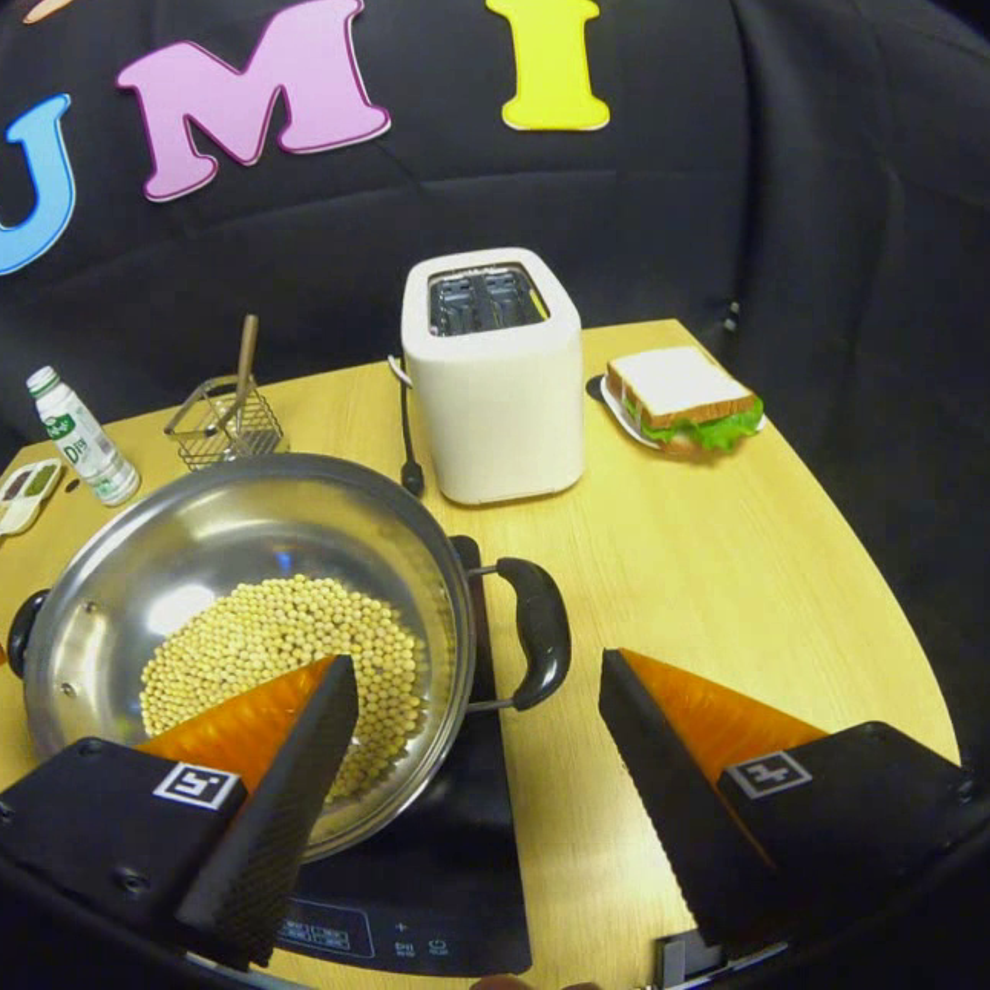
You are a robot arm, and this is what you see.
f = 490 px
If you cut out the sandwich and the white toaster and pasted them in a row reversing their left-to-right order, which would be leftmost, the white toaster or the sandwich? the sandwich
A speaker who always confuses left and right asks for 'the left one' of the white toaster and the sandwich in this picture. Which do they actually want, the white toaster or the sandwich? the sandwich
